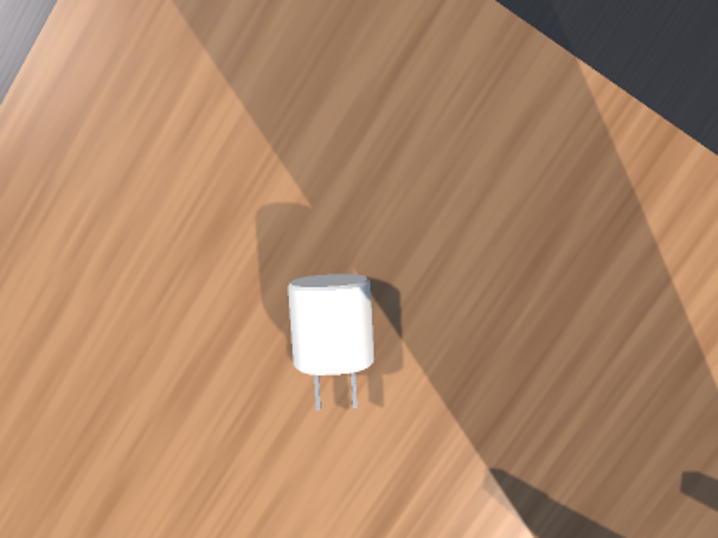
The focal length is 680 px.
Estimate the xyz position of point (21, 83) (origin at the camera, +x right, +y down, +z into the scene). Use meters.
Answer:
(-0.114, -0.063, 0.228)

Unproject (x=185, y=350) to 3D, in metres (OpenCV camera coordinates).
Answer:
(-0.063, 0.030, 0.246)

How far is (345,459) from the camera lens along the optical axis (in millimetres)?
256

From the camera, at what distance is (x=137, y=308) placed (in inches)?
9.55

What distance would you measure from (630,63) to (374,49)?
3.45 inches

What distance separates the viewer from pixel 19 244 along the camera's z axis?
23.7 centimetres

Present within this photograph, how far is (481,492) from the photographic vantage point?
0.854 feet

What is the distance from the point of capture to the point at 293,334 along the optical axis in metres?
0.228

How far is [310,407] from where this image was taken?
0.252 meters

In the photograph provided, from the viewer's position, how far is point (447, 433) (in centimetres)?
25.6

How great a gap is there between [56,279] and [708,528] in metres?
0.262

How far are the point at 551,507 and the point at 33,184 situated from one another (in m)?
0.223

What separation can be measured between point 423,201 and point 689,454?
5.51 inches

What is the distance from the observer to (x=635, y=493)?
26.3cm

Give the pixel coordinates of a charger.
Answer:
(331, 326)
